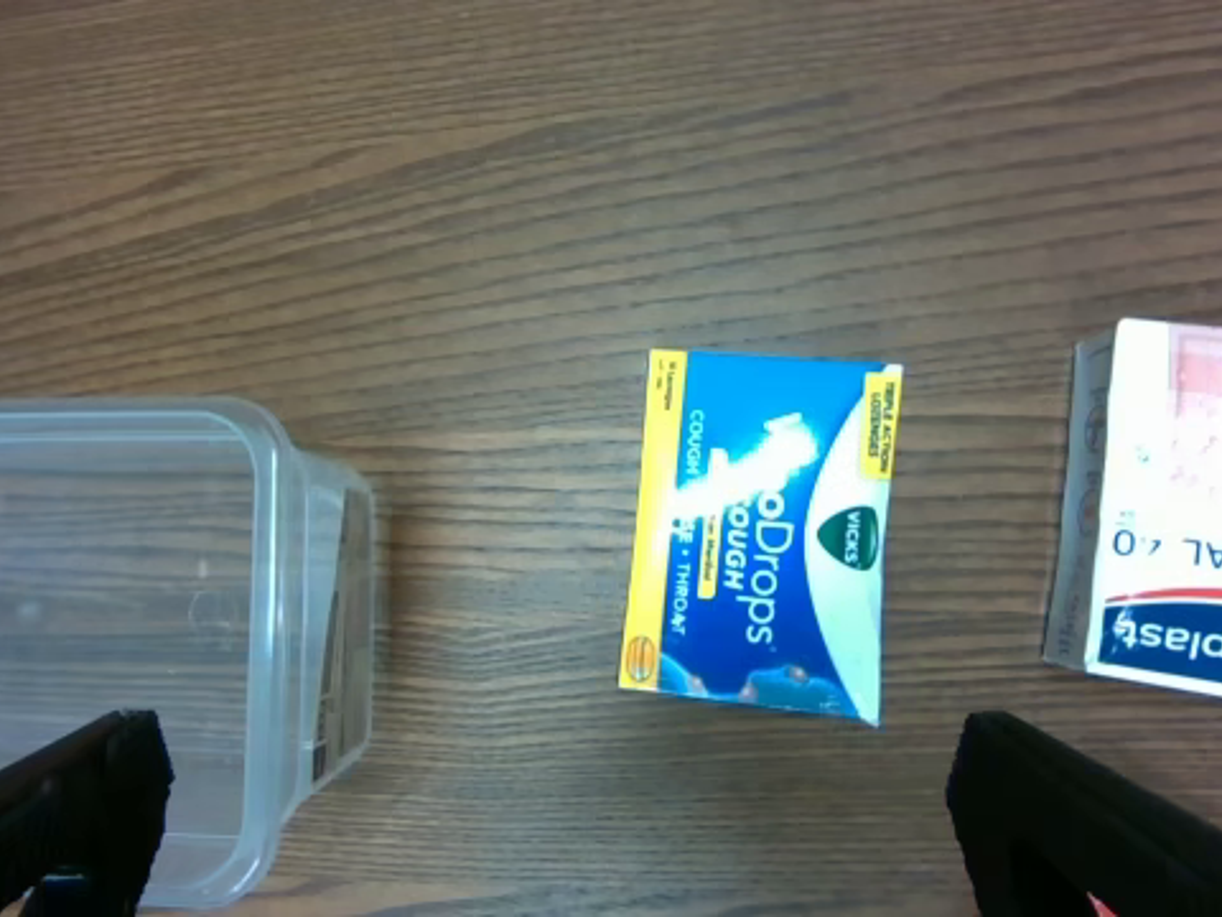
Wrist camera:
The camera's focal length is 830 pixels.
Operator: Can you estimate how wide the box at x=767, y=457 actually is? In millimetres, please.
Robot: 77 mm.
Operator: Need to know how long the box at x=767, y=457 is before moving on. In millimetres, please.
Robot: 111 mm.
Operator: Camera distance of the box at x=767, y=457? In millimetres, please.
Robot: 265 mm.
